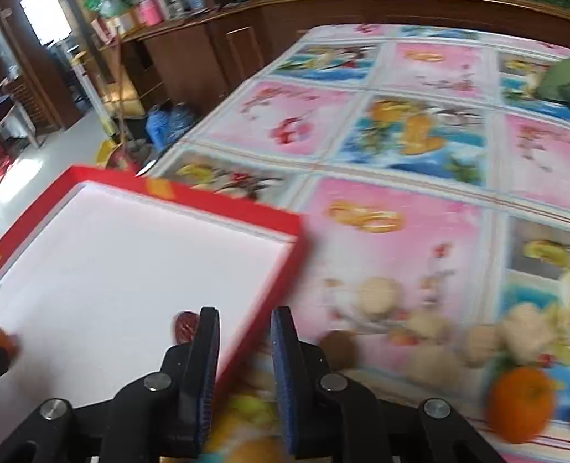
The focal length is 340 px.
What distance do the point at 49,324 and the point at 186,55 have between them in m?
1.47

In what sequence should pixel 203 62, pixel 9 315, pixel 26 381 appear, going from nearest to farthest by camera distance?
pixel 26 381 → pixel 9 315 → pixel 203 62

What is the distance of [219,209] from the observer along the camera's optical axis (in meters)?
0.23

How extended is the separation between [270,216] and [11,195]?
3.19 m

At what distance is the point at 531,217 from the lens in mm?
194

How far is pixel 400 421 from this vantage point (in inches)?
2.74

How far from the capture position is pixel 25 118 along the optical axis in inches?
108.81

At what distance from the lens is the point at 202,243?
230mm

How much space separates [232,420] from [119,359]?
8.0cm

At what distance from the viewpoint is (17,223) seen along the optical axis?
25.4cm

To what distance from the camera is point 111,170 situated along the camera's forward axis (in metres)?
0.27

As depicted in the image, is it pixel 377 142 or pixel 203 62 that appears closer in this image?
pixel 377 142

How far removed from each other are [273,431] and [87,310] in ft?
0.50

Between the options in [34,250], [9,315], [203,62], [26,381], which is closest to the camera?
[26,381]

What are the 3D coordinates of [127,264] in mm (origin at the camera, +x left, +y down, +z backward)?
(114, 24, -228)

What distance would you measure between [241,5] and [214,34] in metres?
0.17

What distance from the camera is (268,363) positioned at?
17.2cm

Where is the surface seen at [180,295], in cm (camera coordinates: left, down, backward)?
(6.5, 4.0, -20.4)

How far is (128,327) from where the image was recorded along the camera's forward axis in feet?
0.63

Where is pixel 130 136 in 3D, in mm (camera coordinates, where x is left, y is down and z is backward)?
(978, -620, -1974)

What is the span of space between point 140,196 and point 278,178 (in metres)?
0.12

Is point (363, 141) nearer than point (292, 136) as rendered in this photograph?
Yes
